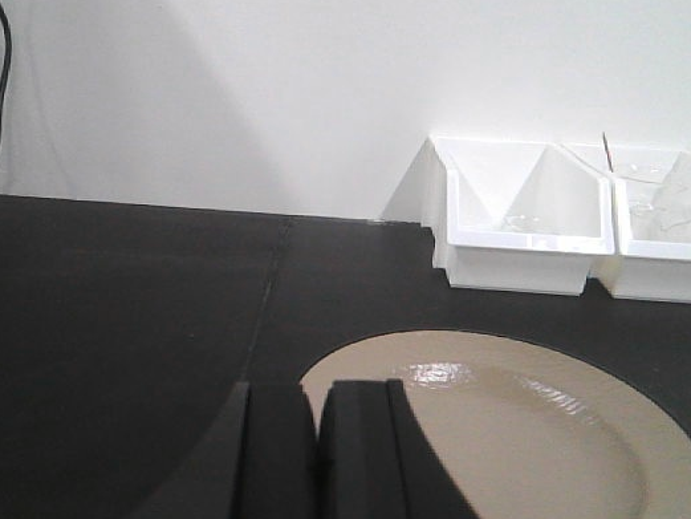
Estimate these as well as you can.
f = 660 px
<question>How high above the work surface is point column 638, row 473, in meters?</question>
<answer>0.040</answer>
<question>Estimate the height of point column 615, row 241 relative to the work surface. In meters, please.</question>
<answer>0.063</answer>
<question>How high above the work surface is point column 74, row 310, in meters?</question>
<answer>0.000</answer>
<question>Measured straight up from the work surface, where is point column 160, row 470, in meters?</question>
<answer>0.000</answer>
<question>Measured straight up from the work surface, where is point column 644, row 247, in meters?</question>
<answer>0.060</answer>
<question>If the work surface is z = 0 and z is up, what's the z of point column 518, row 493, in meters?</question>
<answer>0.030</answer>
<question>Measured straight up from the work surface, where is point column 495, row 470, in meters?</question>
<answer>0.030</answer>
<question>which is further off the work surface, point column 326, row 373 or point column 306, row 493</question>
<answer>point column 306, row 493</answer>
